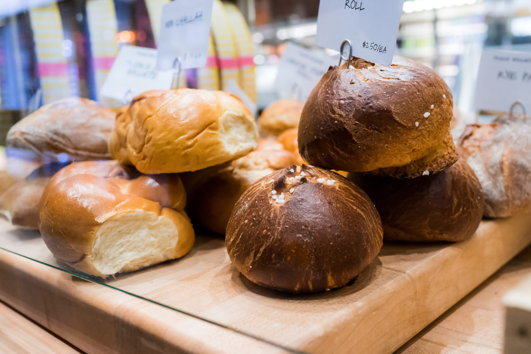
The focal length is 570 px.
Looking through the camera, the handwritten label card at column 135, row 74 is about 0.59 metres away.
Looking through the camera, the round bread bun at column 302, row 231 is about 0.37 metres away.
In camera coordinates, the golden brioche bun at column 379, row 119 has a depth of 0.39 metres.
The spot at pixel column 279, row 247 is at a depth of 0.37 metres.
